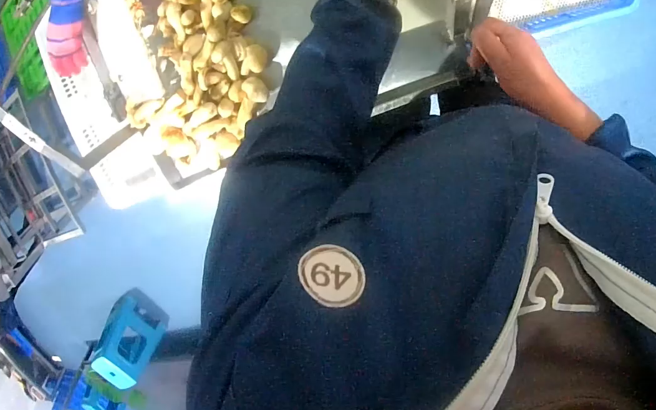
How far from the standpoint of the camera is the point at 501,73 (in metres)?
0.345

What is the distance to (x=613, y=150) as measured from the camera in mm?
281

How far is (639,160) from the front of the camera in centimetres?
27.9

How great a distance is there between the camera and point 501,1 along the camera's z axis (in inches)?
23.98

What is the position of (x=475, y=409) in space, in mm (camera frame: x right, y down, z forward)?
(48, 78, 121)

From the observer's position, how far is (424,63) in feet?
1.709

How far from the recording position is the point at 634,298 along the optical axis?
11.3 cm

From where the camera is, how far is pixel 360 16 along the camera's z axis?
33.5 cm

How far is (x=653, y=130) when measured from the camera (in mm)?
1096

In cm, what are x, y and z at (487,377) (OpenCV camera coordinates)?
(5.4, 6.5, 12.3)

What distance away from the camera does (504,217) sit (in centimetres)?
18.1
